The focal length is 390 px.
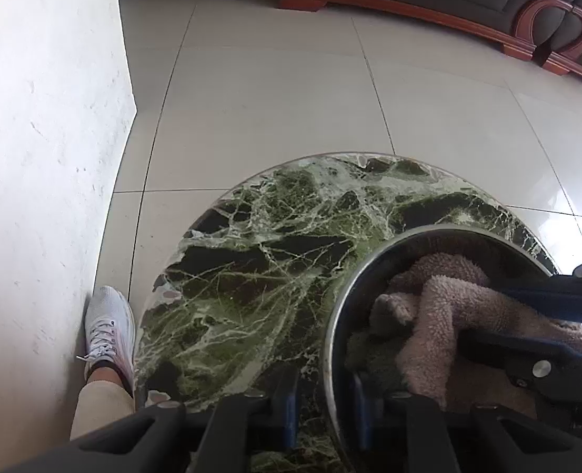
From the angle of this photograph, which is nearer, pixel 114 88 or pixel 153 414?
pixel 153 414

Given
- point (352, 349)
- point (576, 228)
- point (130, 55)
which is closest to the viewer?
point (352, 349)

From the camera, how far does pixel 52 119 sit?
0.497 metres

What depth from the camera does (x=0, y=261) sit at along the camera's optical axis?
372 mm

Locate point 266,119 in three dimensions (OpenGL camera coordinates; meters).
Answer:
(-0.068, 0.309, -0.999)

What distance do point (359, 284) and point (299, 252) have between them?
73mm

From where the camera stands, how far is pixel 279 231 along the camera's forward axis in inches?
8.88

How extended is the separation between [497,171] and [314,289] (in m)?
1.033

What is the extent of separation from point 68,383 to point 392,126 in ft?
3.264

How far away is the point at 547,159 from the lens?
3.637 feet

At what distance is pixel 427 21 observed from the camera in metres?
1.458

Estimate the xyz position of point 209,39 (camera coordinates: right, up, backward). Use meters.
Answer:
(-0.284, 0.669, -1.186)

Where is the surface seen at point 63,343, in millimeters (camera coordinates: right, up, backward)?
(-374, -160, -544)

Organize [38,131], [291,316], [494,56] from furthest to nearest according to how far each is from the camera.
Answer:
[494,56] > [38,131] > [291,316]

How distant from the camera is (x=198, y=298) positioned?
0.651 feet

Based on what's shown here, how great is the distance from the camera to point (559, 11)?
120.9cm

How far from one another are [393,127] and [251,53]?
0.510 meters

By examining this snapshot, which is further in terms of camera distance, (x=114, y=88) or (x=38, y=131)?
(x=114, y=88)

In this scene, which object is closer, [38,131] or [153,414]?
[153,414]

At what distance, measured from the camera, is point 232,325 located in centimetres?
19.3

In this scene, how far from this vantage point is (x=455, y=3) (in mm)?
1278

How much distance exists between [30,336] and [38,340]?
25 millimetres

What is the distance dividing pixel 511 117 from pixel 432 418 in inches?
55.66
